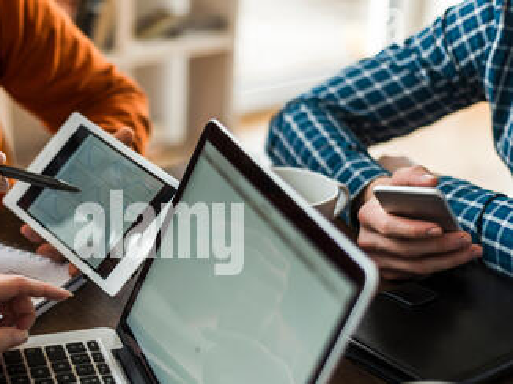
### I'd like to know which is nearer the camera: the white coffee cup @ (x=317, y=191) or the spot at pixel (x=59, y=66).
The white coffee cup @ (x=317, y=191) is closer to the camera.

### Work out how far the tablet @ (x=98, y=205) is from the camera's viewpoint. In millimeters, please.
It's about 1225 mm away.

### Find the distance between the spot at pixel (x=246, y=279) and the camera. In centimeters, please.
Somewhere near 93.5 cm.

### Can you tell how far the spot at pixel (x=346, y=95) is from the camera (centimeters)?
It's about 154.0 cm away.

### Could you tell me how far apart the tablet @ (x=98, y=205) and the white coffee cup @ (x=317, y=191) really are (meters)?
approx 0.236 m

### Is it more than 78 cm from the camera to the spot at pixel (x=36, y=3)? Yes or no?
yes

